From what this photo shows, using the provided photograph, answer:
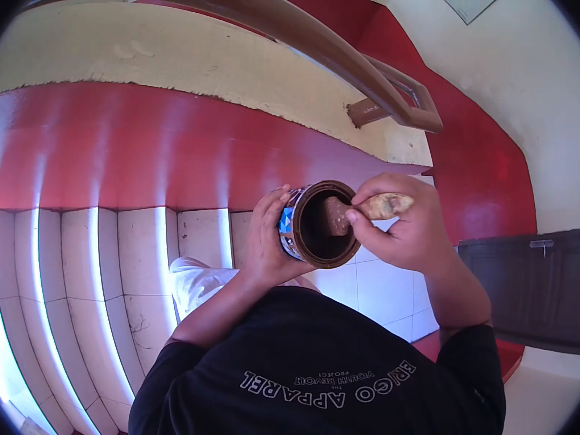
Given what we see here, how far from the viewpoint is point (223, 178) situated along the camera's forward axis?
1.156 meters

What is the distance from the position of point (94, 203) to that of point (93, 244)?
0.604ft

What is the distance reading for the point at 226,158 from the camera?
43.42 inches

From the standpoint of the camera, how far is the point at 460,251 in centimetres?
161.1

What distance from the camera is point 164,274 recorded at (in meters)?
0.931

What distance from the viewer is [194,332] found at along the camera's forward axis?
30.1cm

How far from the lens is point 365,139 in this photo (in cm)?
50.1

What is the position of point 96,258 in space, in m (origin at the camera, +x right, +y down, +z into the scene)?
(-0.857, 0.176, 0.697)

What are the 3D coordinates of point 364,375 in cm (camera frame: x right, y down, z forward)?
(8.1, 17.2, 18.8)

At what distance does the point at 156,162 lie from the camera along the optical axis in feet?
2.904

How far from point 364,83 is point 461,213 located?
213.0 centimetres

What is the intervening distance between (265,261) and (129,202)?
995 millimetres

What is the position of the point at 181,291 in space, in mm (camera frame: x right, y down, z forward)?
(-320, 219, 578)

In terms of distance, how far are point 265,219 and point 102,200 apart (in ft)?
3.463

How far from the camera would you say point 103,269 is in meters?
0.717

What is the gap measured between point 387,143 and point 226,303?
57.7 centimetres

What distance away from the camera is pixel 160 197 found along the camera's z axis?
945 millimetres

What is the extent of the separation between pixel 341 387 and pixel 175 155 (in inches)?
41.93

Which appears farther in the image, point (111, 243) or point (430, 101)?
point (111, 243)
